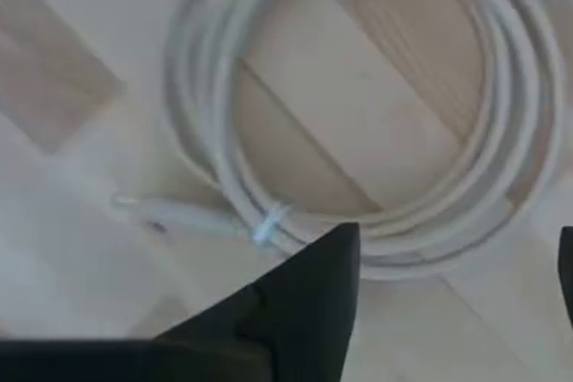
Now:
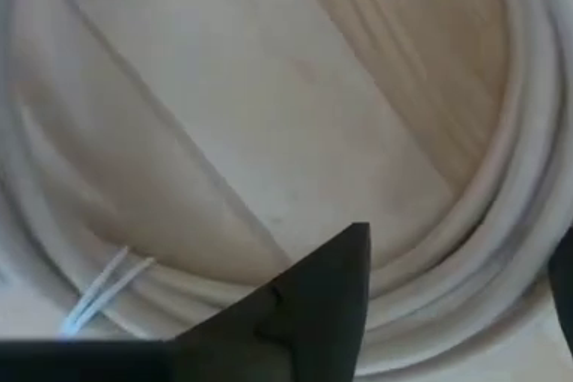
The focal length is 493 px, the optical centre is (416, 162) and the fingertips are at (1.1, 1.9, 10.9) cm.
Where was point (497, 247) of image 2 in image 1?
[483, 173]
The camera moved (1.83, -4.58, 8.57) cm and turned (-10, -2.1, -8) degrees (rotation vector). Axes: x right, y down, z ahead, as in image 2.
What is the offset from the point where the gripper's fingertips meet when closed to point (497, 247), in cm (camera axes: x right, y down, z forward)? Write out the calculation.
In image 1: (483, 173)
Lens distortion: small
With the camera's turn undone = (483, 173) rotated by (10, 2.1, 8) degrees = (506, 97)
Disparity in y = 97 - 247 = -150 px
Pixels from centre = 97 - 162 = -65 px
Depth = (focal length * move down - pixels from centre * move ahead) / disparity = (493 * (-4.58) - (-65) * 8.57) / (-150) = (-2257.94 - (-557.05)) / (-150) = -1700.89 / (-150) = 11.3 cm
Right of the camera = (x - centre x) * depth / focal length = (497 - 416) * 11.3 / 493 = 1.9 cm
Down from the camera = (y - centre y) * depth / focal length = (247 - 162) * 11.3 / 493 = 1.9 cm
Offset = (right, down, depth) - fingertips = (1.9, 1.9, 11.3) - (1.1, 1.9, 10.9) = (0.8, 0.0, 0.4) cm
Would the fingertips close on that exact spot? yes
